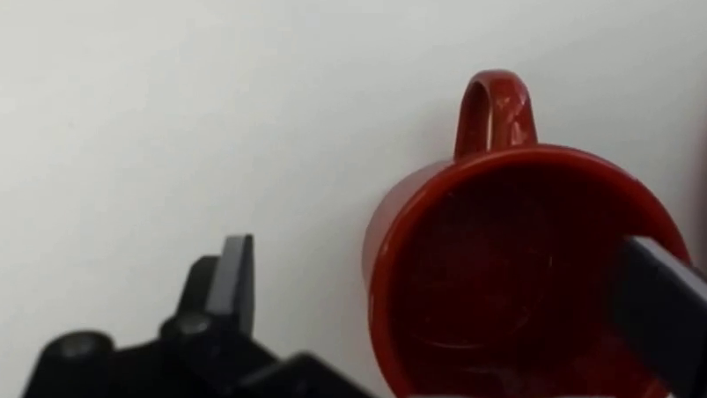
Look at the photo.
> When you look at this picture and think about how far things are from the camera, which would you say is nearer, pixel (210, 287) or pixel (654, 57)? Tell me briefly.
Pixel (210, 287) is closer to the camera.
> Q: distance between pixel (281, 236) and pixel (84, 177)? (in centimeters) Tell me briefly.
About 8.4 cm.
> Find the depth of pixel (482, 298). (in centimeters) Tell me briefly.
Somewhere near 26.7 cm.
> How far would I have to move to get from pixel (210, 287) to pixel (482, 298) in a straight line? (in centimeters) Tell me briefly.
They're about 16.2 cm apart.
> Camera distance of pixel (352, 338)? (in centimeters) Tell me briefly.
Depth: 26.8 cm.
